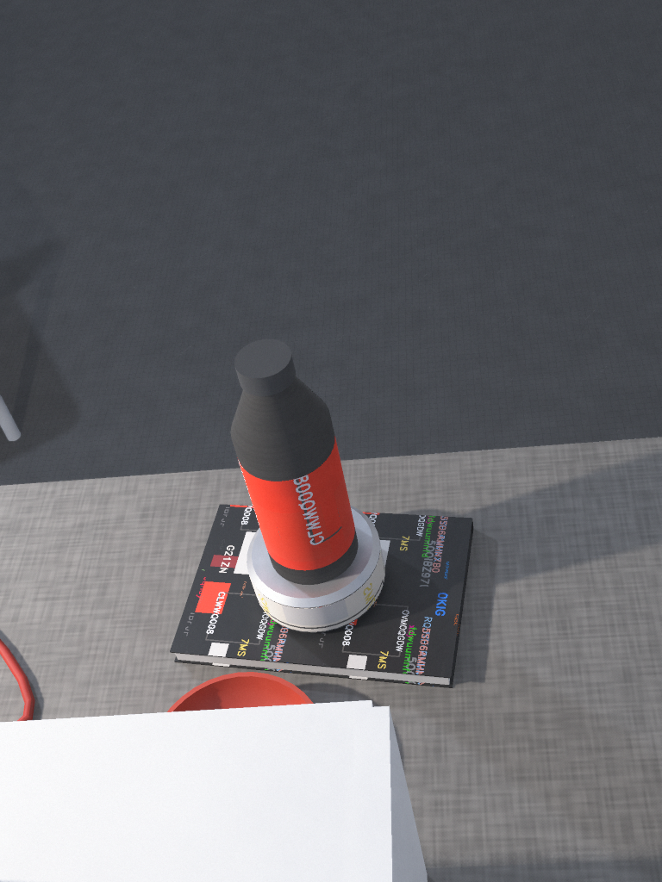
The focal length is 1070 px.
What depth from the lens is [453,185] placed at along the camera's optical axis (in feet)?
8.427

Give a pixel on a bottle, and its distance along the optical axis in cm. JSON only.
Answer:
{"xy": [291, 468], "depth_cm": 57.2}

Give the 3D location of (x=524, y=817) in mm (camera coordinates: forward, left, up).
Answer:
(577, -105, -204)

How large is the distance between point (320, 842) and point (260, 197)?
2389 mm

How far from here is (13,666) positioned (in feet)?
2.264

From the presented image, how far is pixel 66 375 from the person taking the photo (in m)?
2.299

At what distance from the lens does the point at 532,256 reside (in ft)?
7.666

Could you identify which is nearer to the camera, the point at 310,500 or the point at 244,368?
the point at 244,368

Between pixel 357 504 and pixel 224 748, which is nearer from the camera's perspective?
pixel 224 748

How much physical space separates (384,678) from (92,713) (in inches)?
7.21

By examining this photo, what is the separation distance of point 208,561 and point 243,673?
0.347 ft

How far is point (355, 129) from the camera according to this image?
2816 millimetres

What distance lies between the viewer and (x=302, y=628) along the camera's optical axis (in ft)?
2.161

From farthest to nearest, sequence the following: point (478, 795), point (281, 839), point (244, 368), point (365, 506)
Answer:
1. point (365, 506)
2. point (478, 795)
3. point (244, 368)
4. point (281, 839)

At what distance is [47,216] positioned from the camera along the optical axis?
2754 millimetres

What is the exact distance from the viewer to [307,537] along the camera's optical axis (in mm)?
614

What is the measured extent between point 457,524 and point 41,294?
201.1 cm

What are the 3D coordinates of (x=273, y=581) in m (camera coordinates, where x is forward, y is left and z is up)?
(0.653, 0.035, -0.086)
